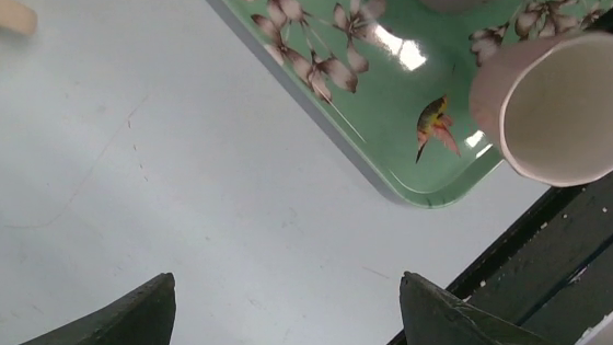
1. If someone slid the mug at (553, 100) farther out on the gripper's same side, would it move right or left as seen by the camera?
right
2. Would telling the robot to swing its gripper leftward in the camera frame send it toward it or away from it, with respect to the mug?
away from it
